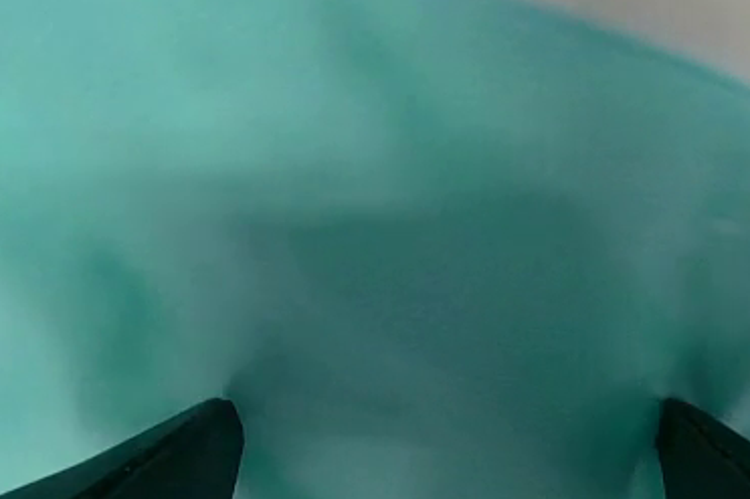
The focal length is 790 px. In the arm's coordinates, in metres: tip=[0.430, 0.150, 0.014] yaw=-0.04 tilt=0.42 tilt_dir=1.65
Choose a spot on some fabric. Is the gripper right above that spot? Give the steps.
Fabric: at (443, 300)
Where the gripper would land: (448, 421)
Gap right in the picture ~ 0.000 m
Gap up in the picture ~ 0.025 m
Picture right, in the arm's axes = (cos(yaw), sin(yaw)) = (cos(-0.04), sin(-0.04)) = (0.999, -0.040)
Picture up, in the arm's axes = (-sin(yaw), cos(yaw)) = (0.040, 0.999)
Move = gap right * picture right + gap up * picture up = 0.000 * (0.999, -0.040) + 0.025 * (0.040, 0.999) = (0.001, 0.025) m
Target = tip + move = (0.430, 0.150) + (0.001, 0.025) = (0.431, 0.175) m
Distance to move = sqrt(0.001**2 + 0.025**2) = 0.025 m
Lined up (within 0.02 m)? 0.025 >= 0.02, so no
